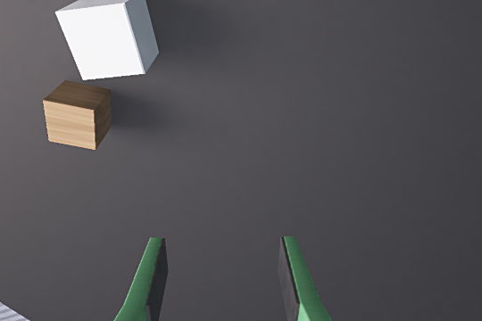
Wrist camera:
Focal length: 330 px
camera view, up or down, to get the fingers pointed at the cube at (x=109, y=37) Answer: up
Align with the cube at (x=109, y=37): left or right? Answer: left
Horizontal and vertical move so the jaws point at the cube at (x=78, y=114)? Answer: 97 millimeters left; 14 millimeters up
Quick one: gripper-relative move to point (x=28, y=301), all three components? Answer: 255 millimeters left; 269 millimeters down; 214 millimeters forward
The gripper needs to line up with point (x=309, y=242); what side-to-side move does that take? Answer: 85 millimeters right
